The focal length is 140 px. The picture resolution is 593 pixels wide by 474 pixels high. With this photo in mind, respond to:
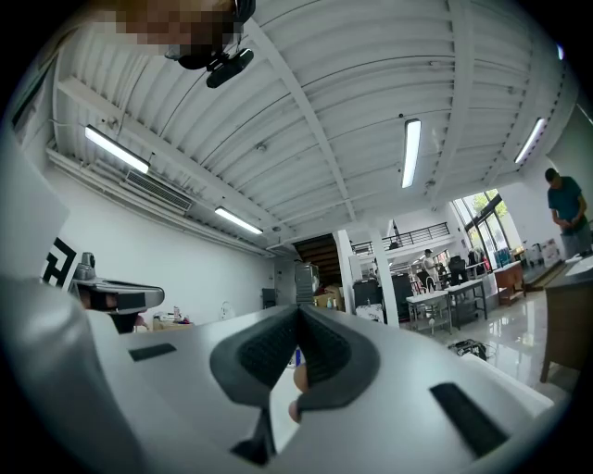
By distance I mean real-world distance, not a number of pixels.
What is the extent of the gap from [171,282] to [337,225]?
419.1cm

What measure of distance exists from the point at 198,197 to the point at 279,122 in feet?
6.994

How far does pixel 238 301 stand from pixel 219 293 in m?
0.716

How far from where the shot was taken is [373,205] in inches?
123.23

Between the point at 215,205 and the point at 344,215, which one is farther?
the point at 344,215

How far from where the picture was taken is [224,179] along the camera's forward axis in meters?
2.165

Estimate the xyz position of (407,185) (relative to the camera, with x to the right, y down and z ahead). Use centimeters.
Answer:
(187.1, -90.8, 196.7)

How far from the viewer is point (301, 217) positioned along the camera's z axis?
11.573 ft

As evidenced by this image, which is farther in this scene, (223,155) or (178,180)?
(178,180)

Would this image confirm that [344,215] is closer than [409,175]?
No

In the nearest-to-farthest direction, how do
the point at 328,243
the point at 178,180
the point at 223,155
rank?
1. the point at 223,155
2. the point at 178,180
3. the point at 328,243

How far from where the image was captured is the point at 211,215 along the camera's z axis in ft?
10.247

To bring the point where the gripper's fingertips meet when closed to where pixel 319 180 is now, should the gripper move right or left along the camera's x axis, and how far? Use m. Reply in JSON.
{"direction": "right", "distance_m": 0.392}

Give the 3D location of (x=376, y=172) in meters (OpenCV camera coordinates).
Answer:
(1.415, -1.186, 2.199)

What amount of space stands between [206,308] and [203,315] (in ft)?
0.574

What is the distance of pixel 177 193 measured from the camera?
7.002 feet

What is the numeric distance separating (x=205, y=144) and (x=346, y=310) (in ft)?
13.777

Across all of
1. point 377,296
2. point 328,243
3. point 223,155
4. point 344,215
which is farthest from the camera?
point 328,243

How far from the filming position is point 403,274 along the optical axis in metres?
2.752

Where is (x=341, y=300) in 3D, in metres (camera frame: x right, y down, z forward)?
(1.103, 1.563, 3.305)

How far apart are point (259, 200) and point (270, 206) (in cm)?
30.3

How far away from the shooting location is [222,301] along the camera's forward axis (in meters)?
3.391

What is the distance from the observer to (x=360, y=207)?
3.243 metres

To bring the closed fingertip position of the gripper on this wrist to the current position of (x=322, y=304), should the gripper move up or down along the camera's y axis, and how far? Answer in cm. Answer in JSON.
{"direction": "down", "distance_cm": 148.9}

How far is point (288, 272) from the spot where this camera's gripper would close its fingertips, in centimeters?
588.0

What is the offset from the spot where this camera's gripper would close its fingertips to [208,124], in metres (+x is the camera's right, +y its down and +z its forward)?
(-1.106, -1.473, 1.177)

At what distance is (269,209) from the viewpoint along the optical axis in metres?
3.128
